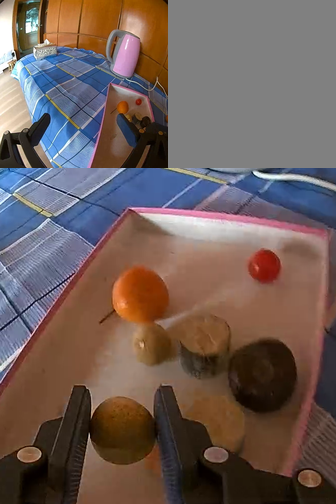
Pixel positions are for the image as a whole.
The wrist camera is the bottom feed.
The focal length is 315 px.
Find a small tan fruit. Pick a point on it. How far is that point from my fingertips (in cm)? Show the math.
Where the fingertips would meet: pixel (124, 397), depth ≈ 12.9 cm
Small tan fruit: pixel (151, 343), depth ≈ 20.1 cm
Forward = object depth − fingertip depth = 20.1 − 12.9 = 7.2 cm
Right of the fingertips ≈ 1.8 cm
Down from the fingertips ≈ -1.6 cm
Distance = √(forward² + right² + down²) = √(7.2² + 1.8² + (-1.6)²) = 7.6 cm
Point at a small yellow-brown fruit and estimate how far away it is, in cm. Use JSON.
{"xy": [122, 429], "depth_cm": 10.5}
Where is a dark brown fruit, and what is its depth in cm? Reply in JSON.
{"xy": [261, 374], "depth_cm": 16.2}
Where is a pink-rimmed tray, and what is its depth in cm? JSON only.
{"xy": [230, 222], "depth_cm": 24.7}
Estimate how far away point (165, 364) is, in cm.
21.2
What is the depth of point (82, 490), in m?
0.173
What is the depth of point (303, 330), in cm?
19.2
